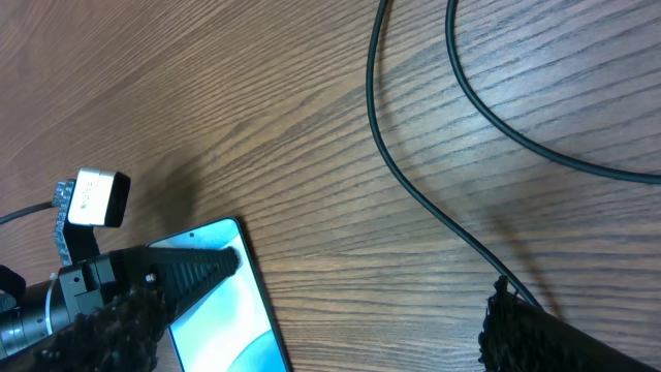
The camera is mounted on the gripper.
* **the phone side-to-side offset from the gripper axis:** 9 centimetres to the left
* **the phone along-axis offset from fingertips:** 14 centimetres
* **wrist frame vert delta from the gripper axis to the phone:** 18 centimetres down
